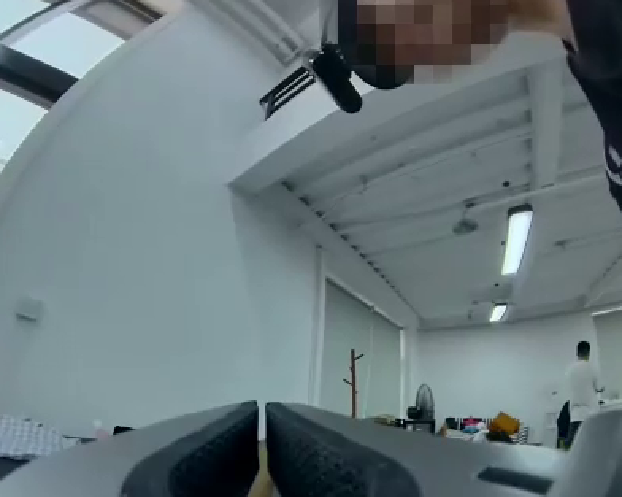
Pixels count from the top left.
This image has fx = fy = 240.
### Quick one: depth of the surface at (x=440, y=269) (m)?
About 3.361 m

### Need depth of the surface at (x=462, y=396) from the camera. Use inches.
About 171.8 in

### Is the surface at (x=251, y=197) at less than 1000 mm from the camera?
Nope

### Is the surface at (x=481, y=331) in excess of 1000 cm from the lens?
Nope

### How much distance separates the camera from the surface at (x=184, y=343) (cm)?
About 112.8 cm

